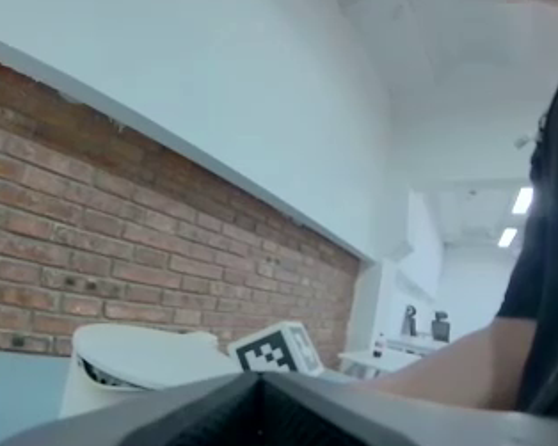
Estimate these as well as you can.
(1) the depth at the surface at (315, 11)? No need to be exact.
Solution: Somewhere near 1.36 m.
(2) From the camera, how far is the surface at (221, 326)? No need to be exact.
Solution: I'd say 0.97 m.
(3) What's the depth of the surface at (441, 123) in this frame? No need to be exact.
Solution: Approximately 2.07 m.
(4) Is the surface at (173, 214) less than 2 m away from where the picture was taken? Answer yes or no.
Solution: yes
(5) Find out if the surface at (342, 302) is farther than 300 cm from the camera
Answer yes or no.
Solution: no
